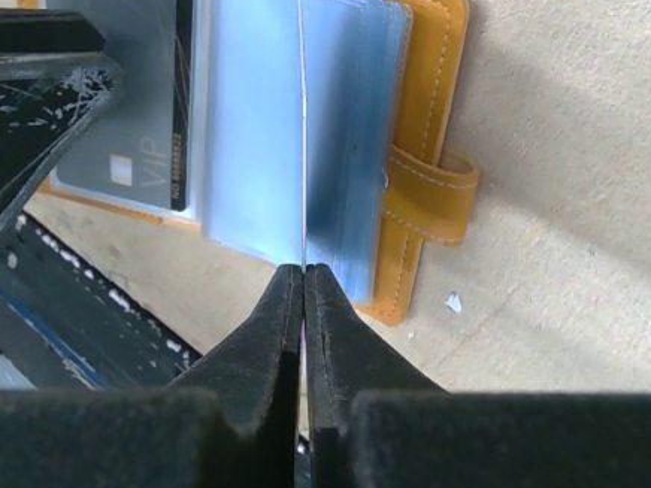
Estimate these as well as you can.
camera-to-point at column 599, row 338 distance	175 mm
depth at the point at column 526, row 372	192 mm
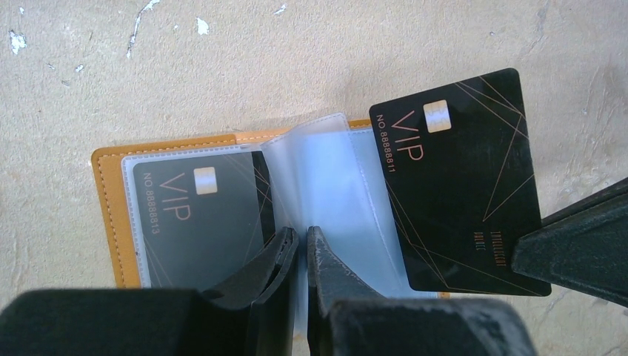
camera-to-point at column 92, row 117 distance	133 mm
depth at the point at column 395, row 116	128 mm
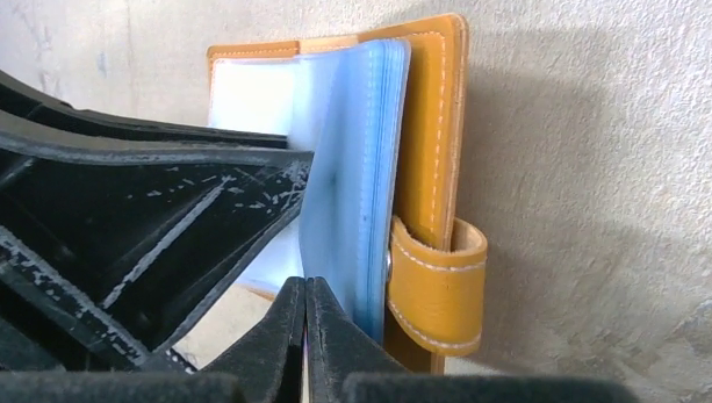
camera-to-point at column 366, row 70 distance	115 mm
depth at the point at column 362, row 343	94 mm
